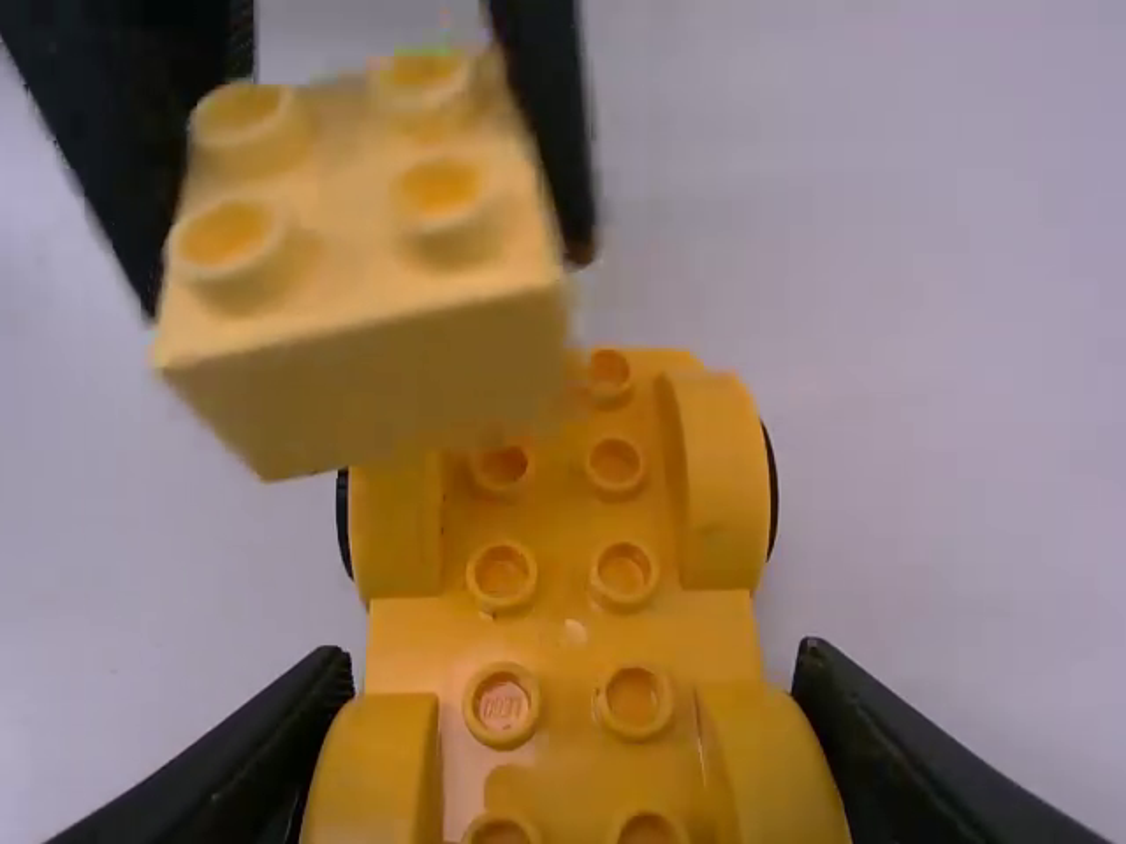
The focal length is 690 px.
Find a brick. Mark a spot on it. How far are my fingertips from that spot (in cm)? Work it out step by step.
Where the fingertips would meet: pixel (570, 682), depth ≈ 9.5 cm
Brick: pixel (354, 264), depth ≈ 5.4 cm
Forward = object depth − fingertip depth = 5.4 − 9.5 = -4.1 cm
Right of the fingertips ≈ -1.7 cm
Down from the fingertips ≈ -4.8 cm
Total distance = √(forward² + right² + down²) = √((-4.1)² + (-1.7)² + (-4.8)²) = 6.5 cm
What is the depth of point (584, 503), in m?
0.090
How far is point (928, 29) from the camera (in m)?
0.191
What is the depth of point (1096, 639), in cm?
10.4
